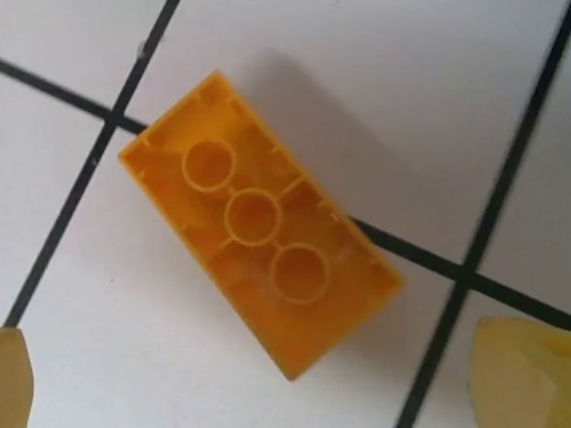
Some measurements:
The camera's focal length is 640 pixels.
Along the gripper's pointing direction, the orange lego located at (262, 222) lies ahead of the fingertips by 49 mm.
